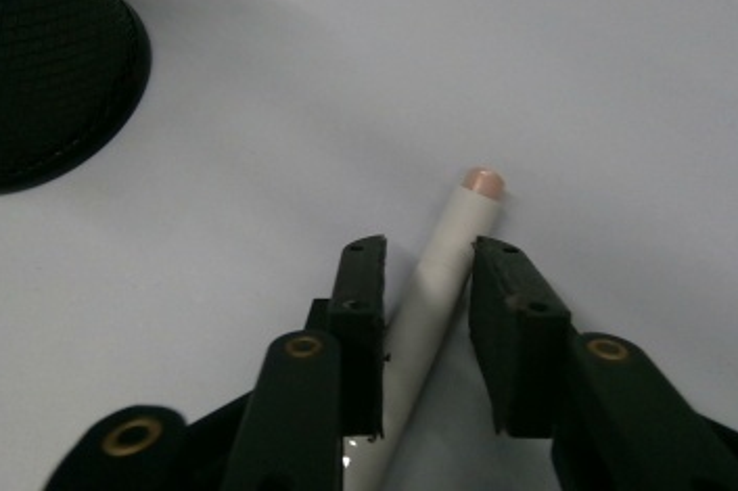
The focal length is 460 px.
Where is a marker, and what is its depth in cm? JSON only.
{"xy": [417, 329], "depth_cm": 10.4}
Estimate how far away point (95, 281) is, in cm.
12.3
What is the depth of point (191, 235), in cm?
12.6
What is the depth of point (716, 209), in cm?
11.8
